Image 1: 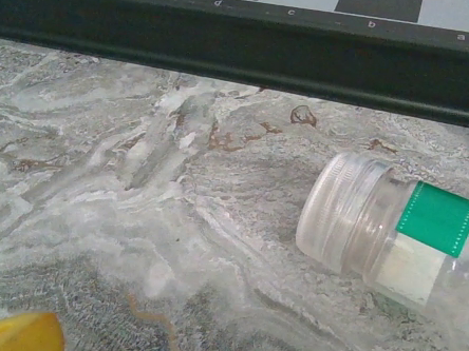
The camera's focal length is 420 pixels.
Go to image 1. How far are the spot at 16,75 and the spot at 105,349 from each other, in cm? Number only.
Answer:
18.8
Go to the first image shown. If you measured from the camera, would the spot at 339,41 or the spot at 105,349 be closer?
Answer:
spot at 105,349
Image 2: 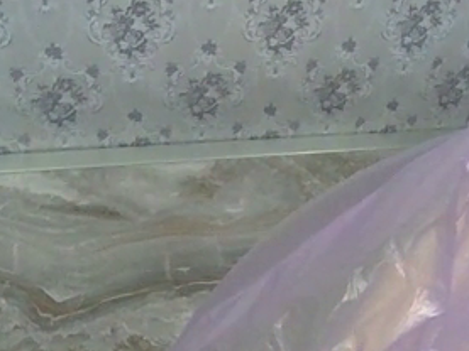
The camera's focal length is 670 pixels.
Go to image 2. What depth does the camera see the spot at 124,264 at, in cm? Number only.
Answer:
47.9
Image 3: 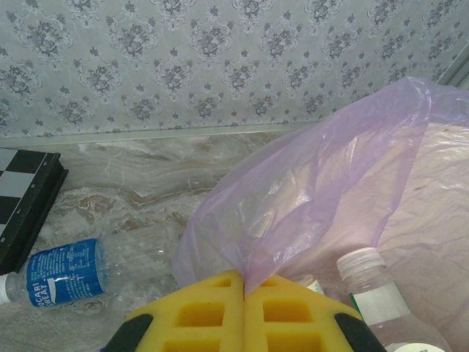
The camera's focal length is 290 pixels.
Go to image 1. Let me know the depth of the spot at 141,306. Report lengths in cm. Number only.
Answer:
16.2
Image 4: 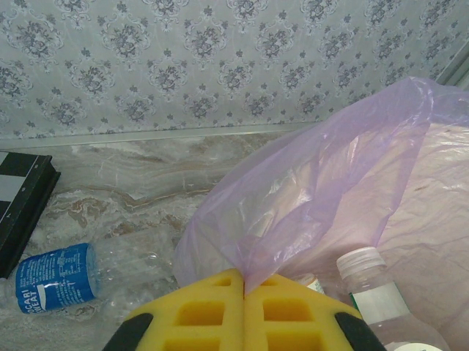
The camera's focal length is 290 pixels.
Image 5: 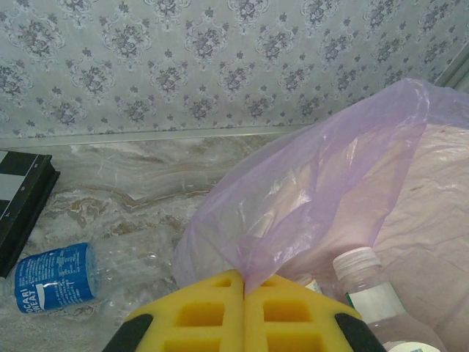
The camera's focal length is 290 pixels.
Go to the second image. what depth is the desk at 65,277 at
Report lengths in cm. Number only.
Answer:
46.6
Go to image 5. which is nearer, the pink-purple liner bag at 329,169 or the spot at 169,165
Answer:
pink-purple liner bag at 329,169
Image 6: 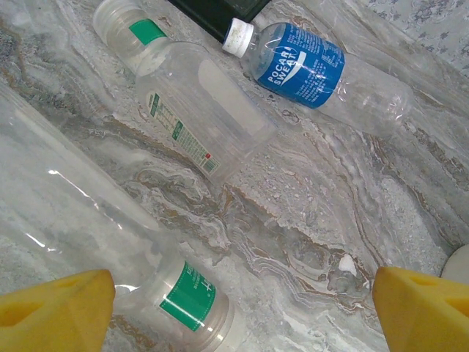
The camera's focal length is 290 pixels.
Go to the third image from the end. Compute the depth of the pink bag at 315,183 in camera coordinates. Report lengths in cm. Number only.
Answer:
8.5
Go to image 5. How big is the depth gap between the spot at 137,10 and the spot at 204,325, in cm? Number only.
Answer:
31.8
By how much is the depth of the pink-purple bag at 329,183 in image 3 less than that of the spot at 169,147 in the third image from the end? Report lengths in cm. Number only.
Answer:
42.9
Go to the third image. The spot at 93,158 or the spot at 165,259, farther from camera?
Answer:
spot at 93,158
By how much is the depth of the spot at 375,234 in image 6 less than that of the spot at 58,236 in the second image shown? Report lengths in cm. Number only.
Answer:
19.0
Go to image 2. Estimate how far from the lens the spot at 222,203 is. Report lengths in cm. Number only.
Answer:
53.0
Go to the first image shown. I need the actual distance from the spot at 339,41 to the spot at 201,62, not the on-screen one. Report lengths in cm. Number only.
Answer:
8.1
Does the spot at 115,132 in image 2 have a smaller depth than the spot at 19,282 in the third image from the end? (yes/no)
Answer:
No.
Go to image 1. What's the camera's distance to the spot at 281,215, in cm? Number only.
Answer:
18.0
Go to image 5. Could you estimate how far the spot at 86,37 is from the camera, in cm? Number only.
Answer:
39.8
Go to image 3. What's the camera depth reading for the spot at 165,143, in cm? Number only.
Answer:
52.4
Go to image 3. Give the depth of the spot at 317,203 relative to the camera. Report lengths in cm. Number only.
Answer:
8.5
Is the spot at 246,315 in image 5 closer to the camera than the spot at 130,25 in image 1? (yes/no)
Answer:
Yes.
